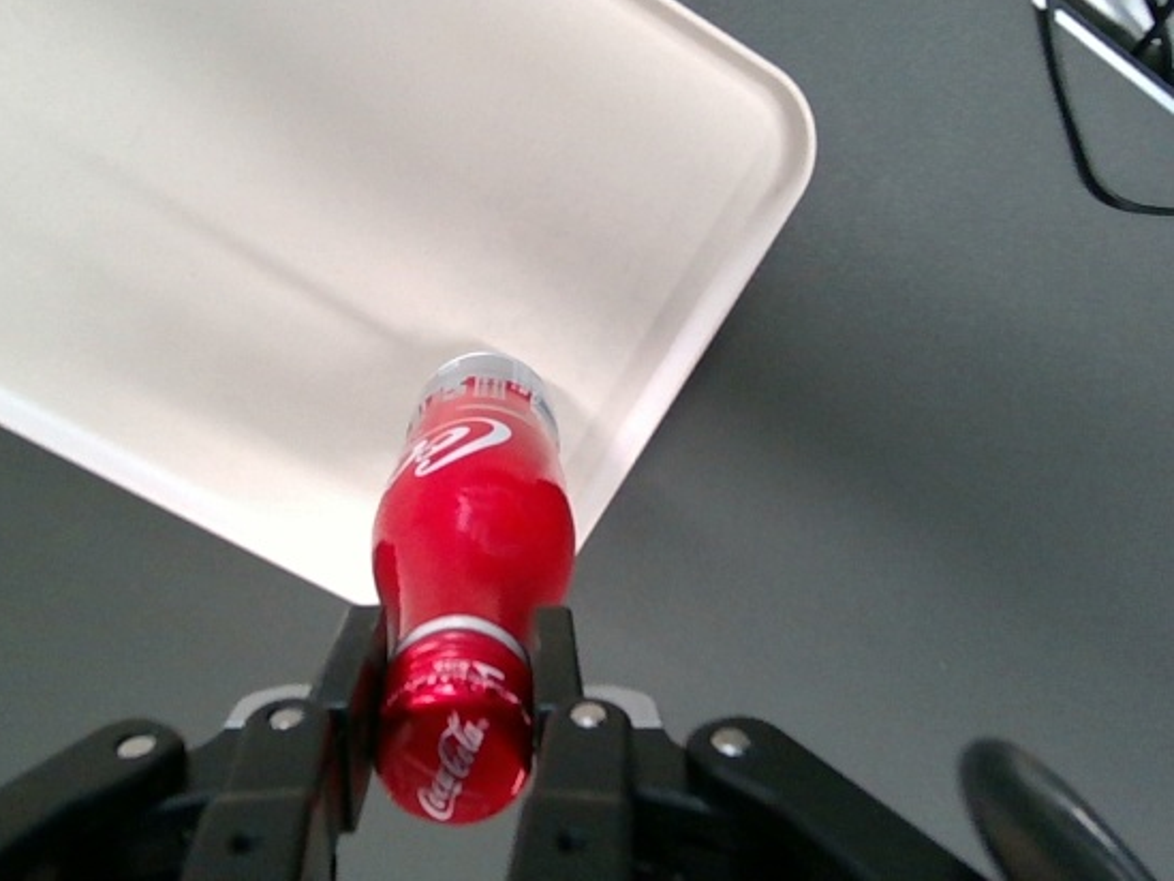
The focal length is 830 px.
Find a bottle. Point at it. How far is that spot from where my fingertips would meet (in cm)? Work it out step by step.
Where the fingertips would meet: pixel (447, 652), depth ≈ 15.5 cm
Bottle: pixel (473, 550), depth ≈ 17.1 cm
Ahead = object depth − fingertip depth = 17.1 − 15.5 = 1.6 cm
Right of the fingertips ≈ 0.4 cm
Down from the fingertips ≈ -1.6 cm
Distance = √(ahead² + right² + down²) = √(1.6² + 0.4² + (-1.6)²) = 2.3 cm
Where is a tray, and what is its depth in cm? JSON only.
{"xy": [193, 148], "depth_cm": 30.5}
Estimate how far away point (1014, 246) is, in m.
0.332
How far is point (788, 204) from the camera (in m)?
0.322
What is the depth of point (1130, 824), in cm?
39.3
